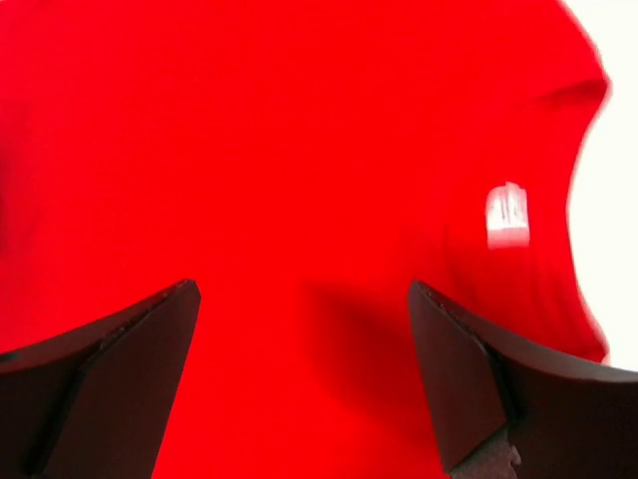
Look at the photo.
Prompt: Please, the length of the small white label at x=505, y=209? Answer in centimetres. Just the number.
Response: 3.7

Prompt: camera to the small white label at x=505, y=209 distance pls
Answer in centimetres. Just the number.
Response: 24.0

